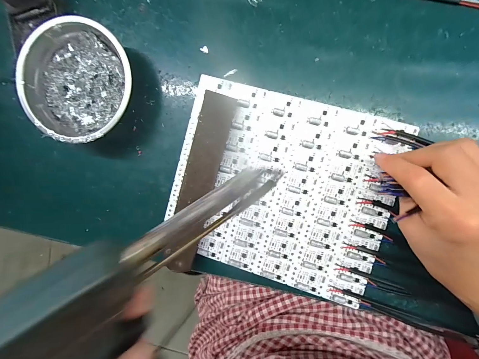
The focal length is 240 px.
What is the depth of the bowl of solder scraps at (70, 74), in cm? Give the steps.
Endpoints: (73, 15), (73, 144)
Real size ~ 14.7 cm
Size in pixels = 144 - 15 = 129 px
Distance = focal length * real size / size in pixels = 240 * 14.7 / 129 = 27.3 cm
